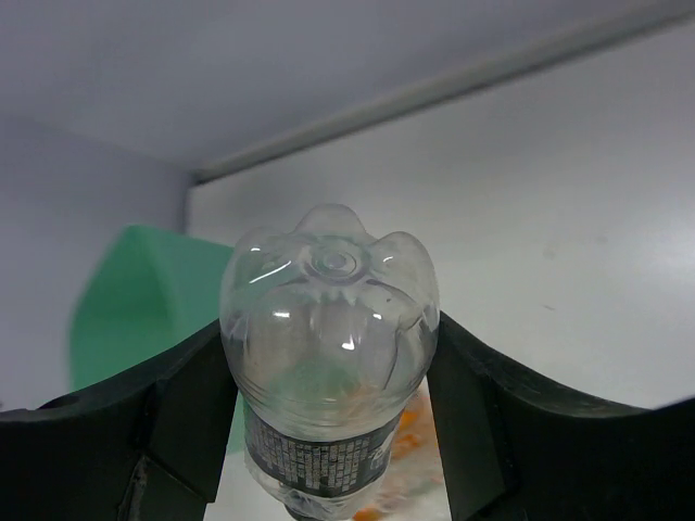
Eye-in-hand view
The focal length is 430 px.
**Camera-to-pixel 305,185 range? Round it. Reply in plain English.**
The depth of pixel 305,185 is 62 centimetres.

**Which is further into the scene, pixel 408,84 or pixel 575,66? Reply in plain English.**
Between pixel 408,84 and pixel 575,66, the object deeper in the scene is pixel 408,84.

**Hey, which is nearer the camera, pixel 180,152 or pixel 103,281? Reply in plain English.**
Looking at pixel 180,152 and pixel 103,281, what sits nearer the lens is pixel 103,281.

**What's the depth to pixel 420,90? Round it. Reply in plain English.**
The image puts pixel 420,90 at a depth of 52 centimetres.

